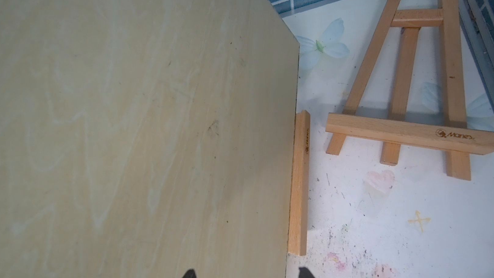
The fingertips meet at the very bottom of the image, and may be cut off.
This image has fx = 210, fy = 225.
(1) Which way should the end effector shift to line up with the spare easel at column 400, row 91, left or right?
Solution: right
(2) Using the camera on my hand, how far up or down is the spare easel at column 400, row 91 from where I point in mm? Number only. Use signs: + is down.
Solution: -35
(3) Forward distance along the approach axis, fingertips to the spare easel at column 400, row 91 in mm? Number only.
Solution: 271
